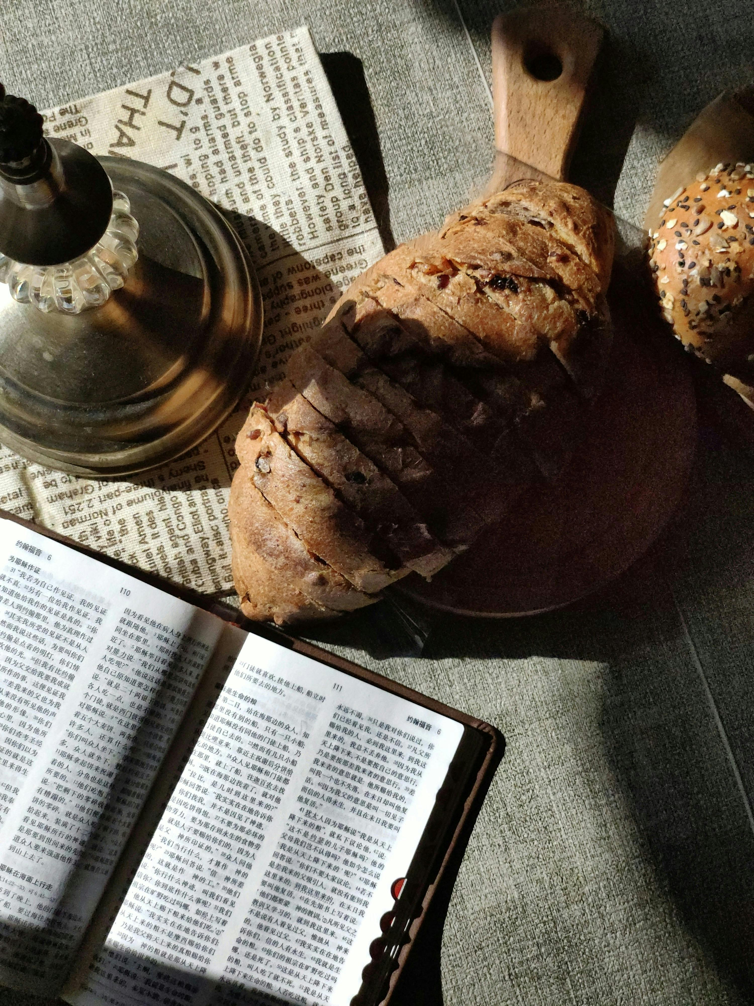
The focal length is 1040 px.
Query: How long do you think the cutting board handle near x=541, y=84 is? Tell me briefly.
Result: Around 8.3 centimetres, longest side.
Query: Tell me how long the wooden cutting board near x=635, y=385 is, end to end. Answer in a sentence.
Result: I make the wooden cutting board near x=635, y=385 about 29.4 centimetres.
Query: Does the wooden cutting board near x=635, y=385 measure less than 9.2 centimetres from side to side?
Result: no
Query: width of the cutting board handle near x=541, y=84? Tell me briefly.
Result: 4.8 centimetres, roughly.
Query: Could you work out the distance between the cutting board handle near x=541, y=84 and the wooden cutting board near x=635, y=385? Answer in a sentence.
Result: I get 16.6 centimetres.
